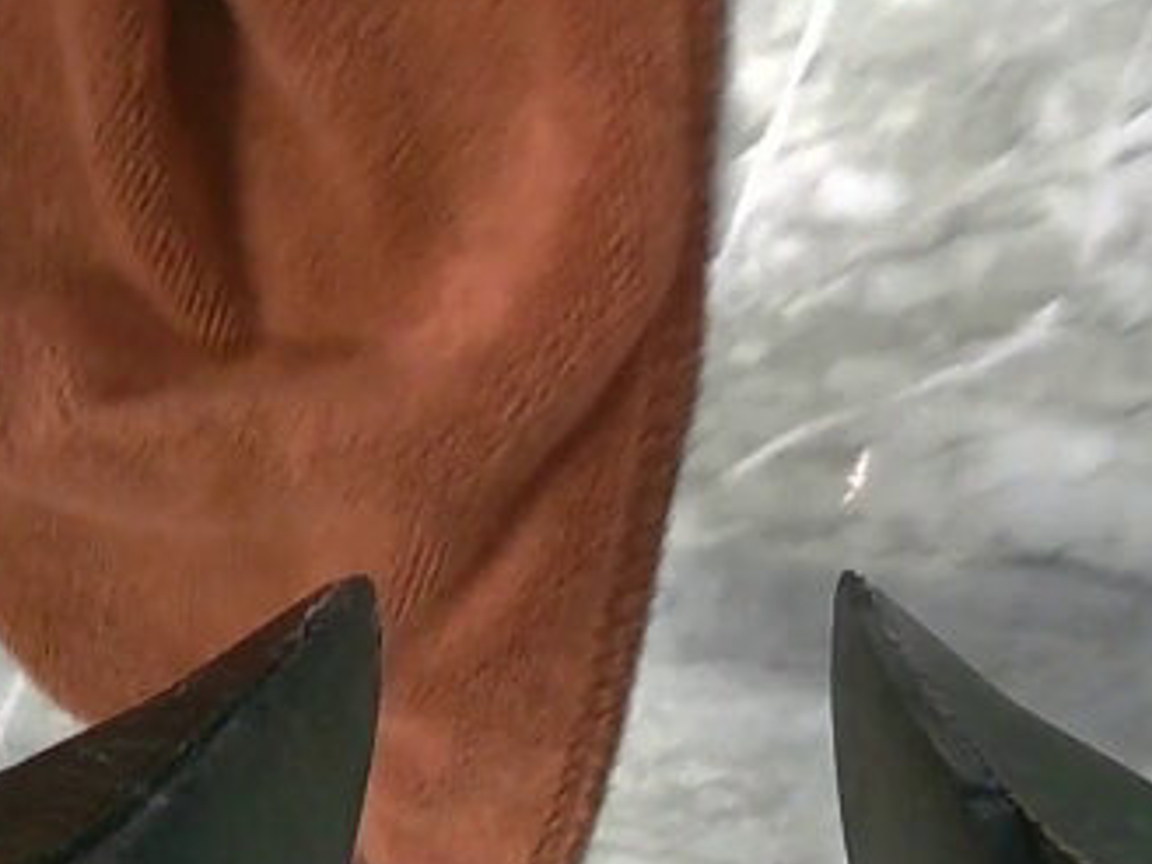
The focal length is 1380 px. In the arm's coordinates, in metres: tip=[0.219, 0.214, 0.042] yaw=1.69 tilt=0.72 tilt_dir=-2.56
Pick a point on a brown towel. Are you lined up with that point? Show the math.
Brown towel: at (180, 22)
Where the gripper would land, going straight down: (702, 535)
Offset right in the image ≈ -0.071 m
Offset up in the image ≈ 0.066 m
Image right, in the arm's axes = (cos(yaw), sin(yaw)) = (cos(1.69), sin(1.69)) = (-0.119, 0.993)
Image up, in the arm's axes = (-sin(yaw), cos(yaw)) = (-0.993, -0.119)
Move = offset right * image right + offset up * image up = -0.071 * (-0.119, 0.993) + 0.066 * (-0.993, -0.119) = (-0.057, -0.078) m
Target = tip + move = (0.219, 0.214) + (-0.057, -0.078) = (0.162, 0.136) m
Length of the move = sqrt((-0.057)^2 + (-0.078)^2) = 0.097 m
Lined up (within 0.02 m)? 0.097 >= 0.02, so no
